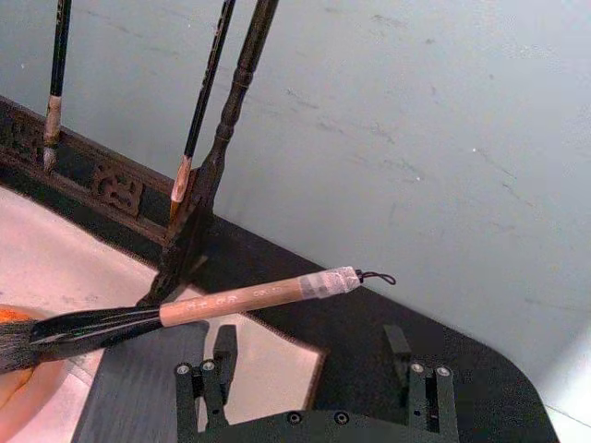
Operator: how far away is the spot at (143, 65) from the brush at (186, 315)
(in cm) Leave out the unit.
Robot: 37.4
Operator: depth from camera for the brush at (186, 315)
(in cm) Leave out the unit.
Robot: 20.4
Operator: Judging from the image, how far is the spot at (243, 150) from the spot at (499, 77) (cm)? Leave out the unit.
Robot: 28.8
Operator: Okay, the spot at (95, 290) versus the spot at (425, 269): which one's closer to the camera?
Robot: spot at (95, 290)
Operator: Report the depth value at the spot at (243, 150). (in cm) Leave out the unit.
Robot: 45.4
